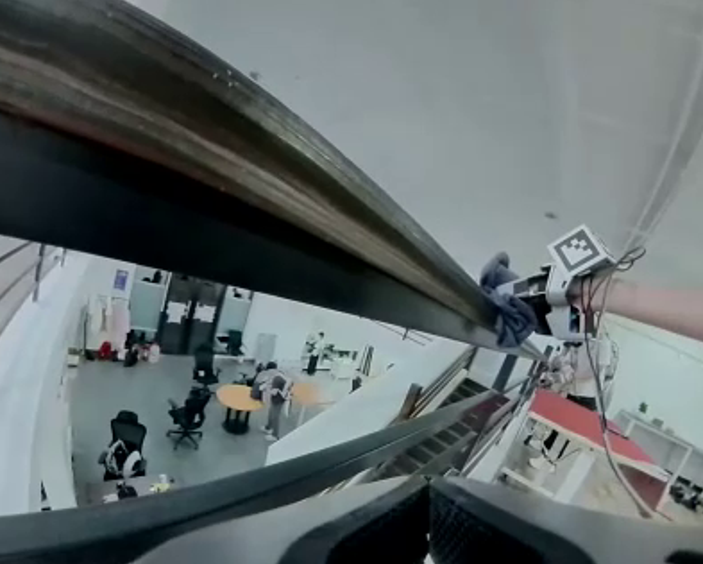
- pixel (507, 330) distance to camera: 0.397 m.
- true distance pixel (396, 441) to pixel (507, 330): 0.259 m.
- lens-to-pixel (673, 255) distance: 2.557 m.
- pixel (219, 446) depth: 4.635 m.
